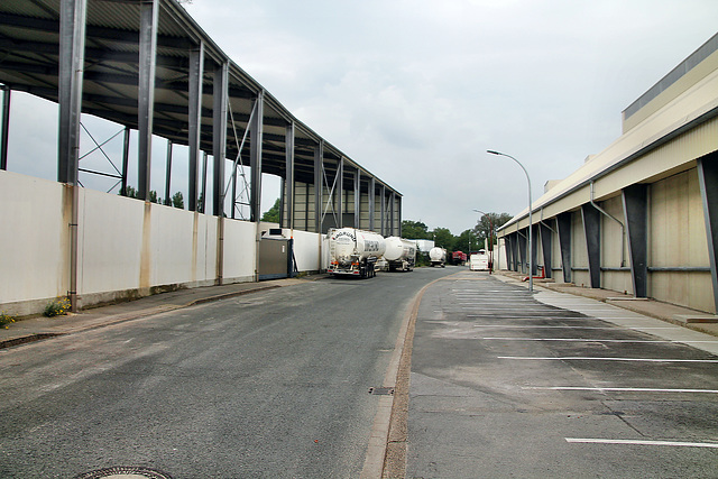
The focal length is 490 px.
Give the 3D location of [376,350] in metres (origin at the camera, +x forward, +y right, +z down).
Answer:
(9.23, 0.33, 2.11)

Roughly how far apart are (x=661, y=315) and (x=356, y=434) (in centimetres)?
1152

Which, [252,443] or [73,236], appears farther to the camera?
[73,236]

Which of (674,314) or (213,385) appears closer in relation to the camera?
(213,385)

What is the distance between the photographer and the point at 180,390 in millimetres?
6293

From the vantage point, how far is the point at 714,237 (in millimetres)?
11508

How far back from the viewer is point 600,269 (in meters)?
22.6

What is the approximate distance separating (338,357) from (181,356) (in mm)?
2689

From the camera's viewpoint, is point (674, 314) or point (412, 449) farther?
point (674, 314)

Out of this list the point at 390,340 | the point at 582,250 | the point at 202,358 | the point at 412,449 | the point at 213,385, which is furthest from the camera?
the point at 582,250

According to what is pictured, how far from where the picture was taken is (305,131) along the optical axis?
36.2m

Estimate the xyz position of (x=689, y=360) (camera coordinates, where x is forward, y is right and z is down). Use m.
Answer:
(8.25, 5.60, 2.05)

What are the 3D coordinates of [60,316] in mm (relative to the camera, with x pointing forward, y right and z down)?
(12109, -7437, 1926)

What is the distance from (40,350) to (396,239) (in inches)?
1633

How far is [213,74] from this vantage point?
79.5 ft

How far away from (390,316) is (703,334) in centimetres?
752

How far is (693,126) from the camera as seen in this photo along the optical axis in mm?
11961

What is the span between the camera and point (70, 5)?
44.2ft

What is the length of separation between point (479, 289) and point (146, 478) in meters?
23.5

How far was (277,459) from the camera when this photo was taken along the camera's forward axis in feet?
14.0

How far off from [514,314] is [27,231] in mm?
13327

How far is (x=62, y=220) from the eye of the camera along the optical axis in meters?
12.6

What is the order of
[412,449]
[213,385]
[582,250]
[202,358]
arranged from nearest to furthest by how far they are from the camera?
1. [412,449]
2. [213,385]
3. [202,358]
4. [582,250]
